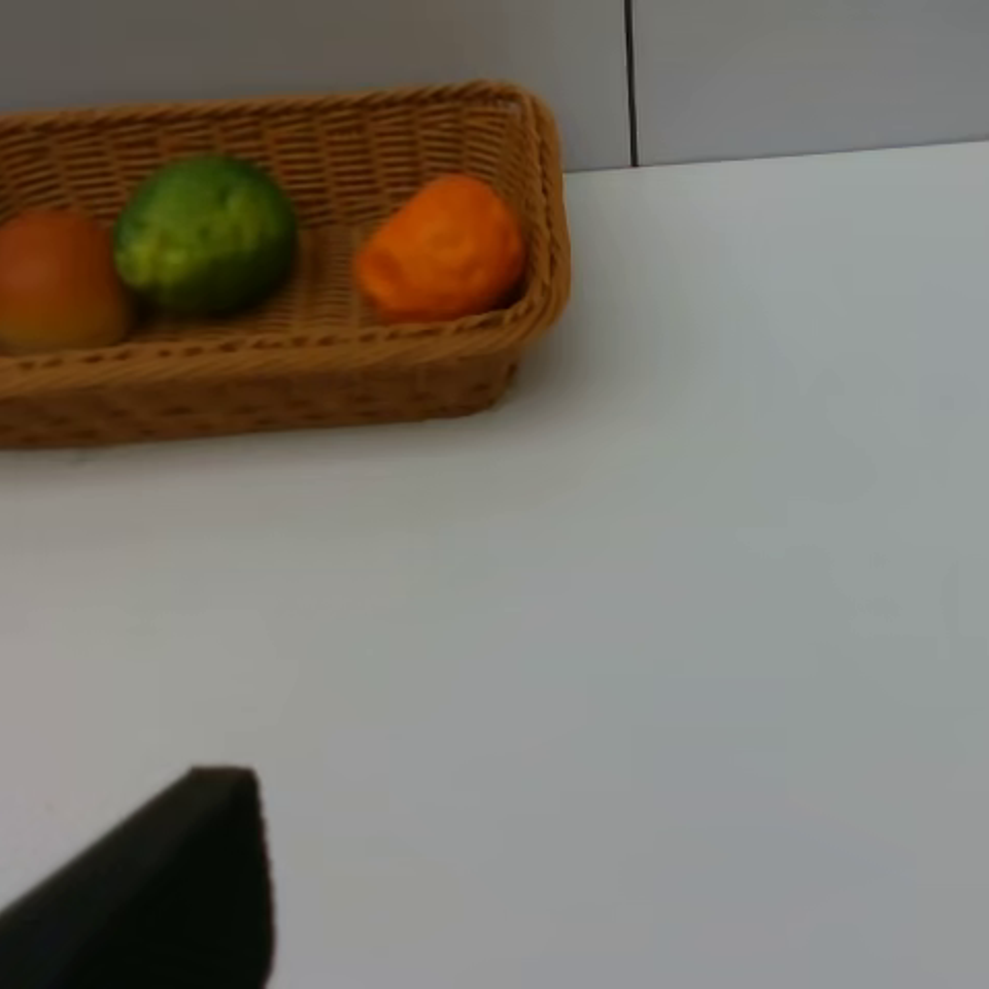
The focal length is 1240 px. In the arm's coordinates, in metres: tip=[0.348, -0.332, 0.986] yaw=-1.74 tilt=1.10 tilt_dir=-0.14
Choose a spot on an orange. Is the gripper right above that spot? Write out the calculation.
Orange: pixel (444, 258)
Going straight down, the gripper lands: below the picture
Offset right in the picture: about -0.099 m
Offset up in the picture: about 0.357 m
Picture right, in the arm's axes = (cos(yaw), sin(yaw)) = (cos(-1.74), sin(-1.74)) = (-0.168, -0.986)
Picture up, in the arm's axes = (-sin(yaw), cos(yaw)) = (0.986, -0.168)
Move = offset right * picture right + offset up * picture up = -0.099 * (-0.168, -0.986) + 0.357 * (0.986, -0.168) = (0.369, 0.038) m
Goal = tip + move = (0.348, -0.332) + (0.369, 0.038) = (0.717, -0.294) m
Distance to move = sqrt(0.369^2 + 0.038^2) = 0.371 m
Lined up (within 0.02 m)? 0.371 >= 0.02, so no
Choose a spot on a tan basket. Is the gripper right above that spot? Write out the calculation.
Tan basket: pixel (312, 359)
Going straight down, the gripper lands: below the picture
Offset right in the picture: about -0.145 m
Offset up in the picture: about 0.305 m
Picture right, in the arm's axes = (cos(yaw), sin(yaw)) = (cos(-1.74), sin(-1.74)) = (-0.168, -0.986)
Picture up, in the arm's axes = (-sin(yaw), cos(yaw)) = (0.986, -0.168)
Move = offset right * picture right + offset up * picture up = -0.145 * (-0.168, -0.986) + 0.305 * (0.986, -0.168) = (0.325, 0.092) m
Goal = tip + move = (0.348, -0.332) + (0.325, 0.092) = (0.673, -0.240) m
Distance to move = sqrt(0.325^2 + 0.092^2) = 0.338 m
Lined up (within 0.02 m)? 0.338 >= 0.02, so no
